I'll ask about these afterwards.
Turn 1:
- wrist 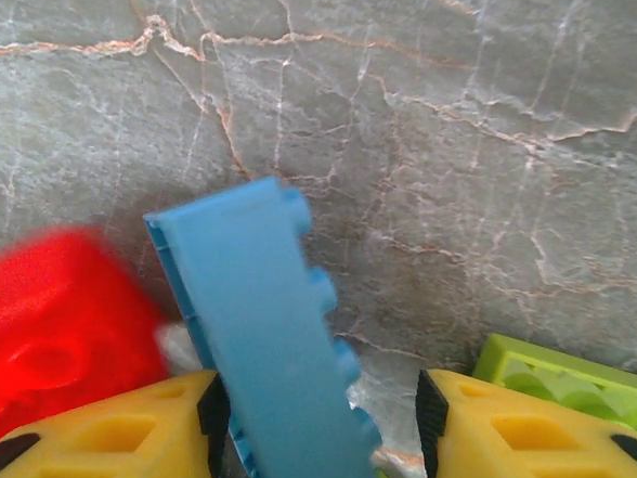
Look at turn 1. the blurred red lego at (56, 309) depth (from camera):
8 cm
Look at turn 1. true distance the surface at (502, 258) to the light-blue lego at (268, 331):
6 cm
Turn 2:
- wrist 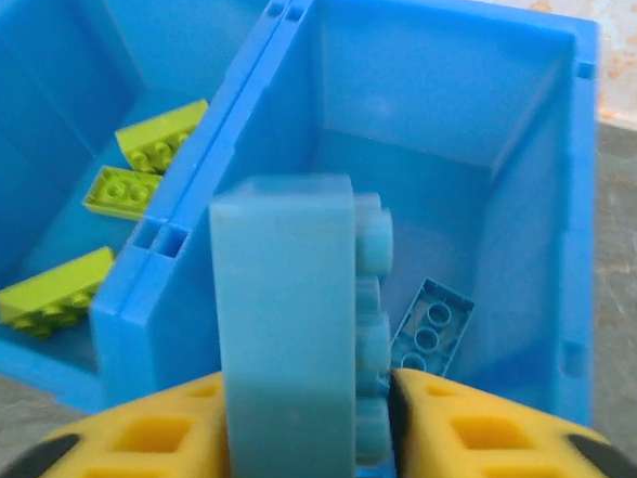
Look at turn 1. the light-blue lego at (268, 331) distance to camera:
7 cm
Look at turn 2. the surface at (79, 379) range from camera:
19 cm
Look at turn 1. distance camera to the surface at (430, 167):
9 cm
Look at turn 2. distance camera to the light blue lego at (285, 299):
6 cm
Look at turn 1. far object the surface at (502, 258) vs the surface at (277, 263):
the surface at (502, 258)
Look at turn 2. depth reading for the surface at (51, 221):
28 cm
